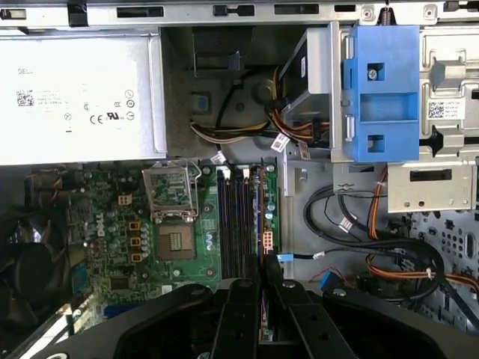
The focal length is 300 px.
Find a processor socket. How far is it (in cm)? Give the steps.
Pixel: (175, 239)
Edges: (157, 242), (193, 241)
Size in the image = √((193 - 157)² + (242 - 241)²) = 36 px
Physical size ≈ 4.1 cm
Distance = focal length × physical size / size in the image = 300 × 4.1 / 36 = 34.2 cm
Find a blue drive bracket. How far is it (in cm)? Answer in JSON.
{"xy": [381, 94], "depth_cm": 18.0}
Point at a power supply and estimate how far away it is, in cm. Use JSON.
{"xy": [75, 97], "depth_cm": 18.3}
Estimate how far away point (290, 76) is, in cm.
24.1
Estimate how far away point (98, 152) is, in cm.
18.6
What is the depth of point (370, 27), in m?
0.17
